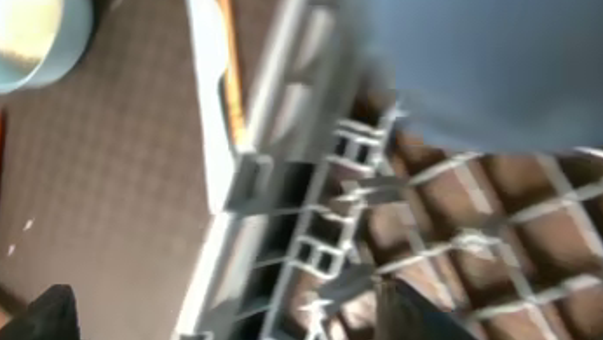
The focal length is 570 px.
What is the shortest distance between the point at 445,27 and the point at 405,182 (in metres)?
0.216

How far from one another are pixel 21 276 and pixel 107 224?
0.103 m

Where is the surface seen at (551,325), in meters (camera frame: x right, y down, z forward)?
(0.123, 0.076, 0.309)

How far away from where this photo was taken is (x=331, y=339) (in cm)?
35.2

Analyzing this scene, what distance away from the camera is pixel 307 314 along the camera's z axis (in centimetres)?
35.9

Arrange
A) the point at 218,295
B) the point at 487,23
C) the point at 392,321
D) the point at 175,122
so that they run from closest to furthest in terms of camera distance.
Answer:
the point at 392,321
the point at 487,23
the point at 218,295
the point at 175,122

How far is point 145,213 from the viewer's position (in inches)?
15.96

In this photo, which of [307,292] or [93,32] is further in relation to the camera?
[93,32]

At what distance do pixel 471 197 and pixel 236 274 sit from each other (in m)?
0.134

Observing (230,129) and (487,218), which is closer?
(487,218)

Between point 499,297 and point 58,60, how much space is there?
1.089 feet

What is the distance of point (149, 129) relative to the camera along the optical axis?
0.404 metres

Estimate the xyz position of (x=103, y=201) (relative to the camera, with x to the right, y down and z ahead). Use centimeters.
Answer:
(-15.1, 2.4, 41.9)

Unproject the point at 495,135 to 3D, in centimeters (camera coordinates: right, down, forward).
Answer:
(4.8, -0.9, 14.8)

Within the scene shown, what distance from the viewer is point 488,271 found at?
0.322m

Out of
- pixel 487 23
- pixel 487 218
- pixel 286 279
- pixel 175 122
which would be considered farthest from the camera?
pixel 175 122

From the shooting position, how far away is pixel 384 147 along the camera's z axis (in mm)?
334

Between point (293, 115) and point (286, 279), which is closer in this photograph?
point (293, 115)

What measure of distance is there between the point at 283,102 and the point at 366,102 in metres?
0.082

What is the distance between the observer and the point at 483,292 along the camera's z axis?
0.324m

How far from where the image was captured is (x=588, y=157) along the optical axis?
11.80 inches

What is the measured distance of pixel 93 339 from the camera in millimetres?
423

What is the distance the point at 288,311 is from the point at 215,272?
0.320ft
